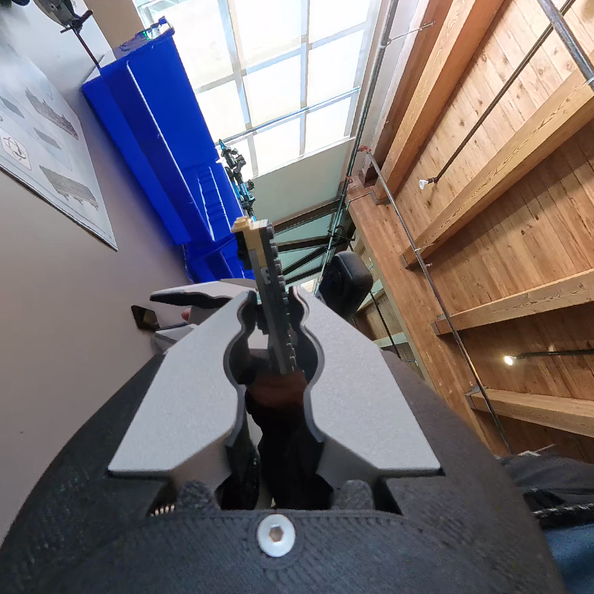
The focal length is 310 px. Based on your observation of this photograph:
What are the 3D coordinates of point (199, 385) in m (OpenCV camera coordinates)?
(-0.026, 0.024, 0.080)

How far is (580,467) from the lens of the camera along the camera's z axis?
1.061 feet

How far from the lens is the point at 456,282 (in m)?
4.735

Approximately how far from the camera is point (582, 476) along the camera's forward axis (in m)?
0.309

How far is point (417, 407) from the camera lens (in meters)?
0.077

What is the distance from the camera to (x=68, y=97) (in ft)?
0.872

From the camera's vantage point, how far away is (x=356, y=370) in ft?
0.288

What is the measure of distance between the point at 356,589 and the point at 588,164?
349.2cm

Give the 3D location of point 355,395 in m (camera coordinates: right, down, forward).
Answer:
(0.015, 0.026, 0.079)

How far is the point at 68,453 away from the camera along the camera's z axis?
2.38 inches

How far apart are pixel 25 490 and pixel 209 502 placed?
0.081 meters

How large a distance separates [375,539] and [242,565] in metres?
0.021

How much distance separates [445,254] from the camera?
15.646 ft

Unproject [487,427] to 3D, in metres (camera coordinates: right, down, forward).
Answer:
(2.821, 1.989, 4.756)

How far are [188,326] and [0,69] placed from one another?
0.596 ft

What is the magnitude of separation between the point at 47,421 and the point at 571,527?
0.362 metres

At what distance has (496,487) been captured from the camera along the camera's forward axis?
61 mm

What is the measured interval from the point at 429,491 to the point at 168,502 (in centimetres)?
5.1
